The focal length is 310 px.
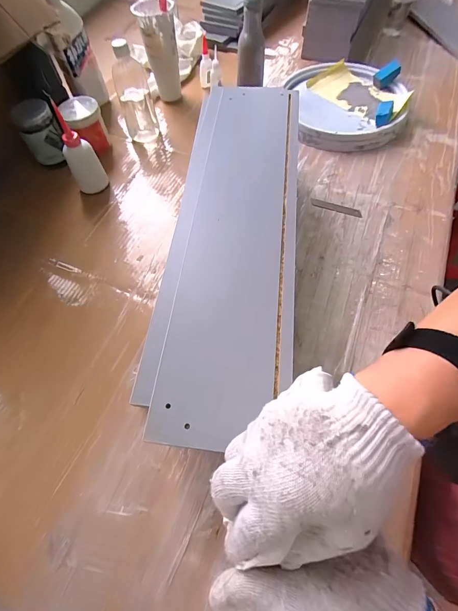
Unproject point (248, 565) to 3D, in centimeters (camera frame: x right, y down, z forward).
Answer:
(1.3, 16.9, 20.0)

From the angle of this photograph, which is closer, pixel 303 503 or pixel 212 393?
pixel 303 503

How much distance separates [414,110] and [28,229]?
0.969 metres

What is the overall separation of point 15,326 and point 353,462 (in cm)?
86.8

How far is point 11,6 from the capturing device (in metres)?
0.597

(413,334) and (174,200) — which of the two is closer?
(413,334)

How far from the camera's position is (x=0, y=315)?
0.767m

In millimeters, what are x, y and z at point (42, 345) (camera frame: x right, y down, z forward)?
(-499, 107, 828)

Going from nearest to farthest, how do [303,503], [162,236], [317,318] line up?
[303,503] → [317,318] → [162,236]

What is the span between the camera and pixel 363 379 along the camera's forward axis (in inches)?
8.35

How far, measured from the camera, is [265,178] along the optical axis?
65.4 centimetres

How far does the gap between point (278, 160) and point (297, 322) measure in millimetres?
345

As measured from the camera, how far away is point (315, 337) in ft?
1.557

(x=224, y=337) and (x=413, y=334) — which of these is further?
(x=224, y=337)

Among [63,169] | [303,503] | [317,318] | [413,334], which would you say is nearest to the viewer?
[303,503]

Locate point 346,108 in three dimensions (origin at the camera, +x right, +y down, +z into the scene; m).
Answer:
(0.278, -0.466, 0.745)

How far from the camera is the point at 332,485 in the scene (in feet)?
0.576

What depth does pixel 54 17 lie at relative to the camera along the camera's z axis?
0.649 metres

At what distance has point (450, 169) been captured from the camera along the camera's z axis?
65.3cm

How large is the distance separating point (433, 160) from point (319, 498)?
0.757 meters

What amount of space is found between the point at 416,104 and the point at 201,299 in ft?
2.308

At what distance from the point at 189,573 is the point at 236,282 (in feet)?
1.917

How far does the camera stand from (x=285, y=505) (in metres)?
0.177
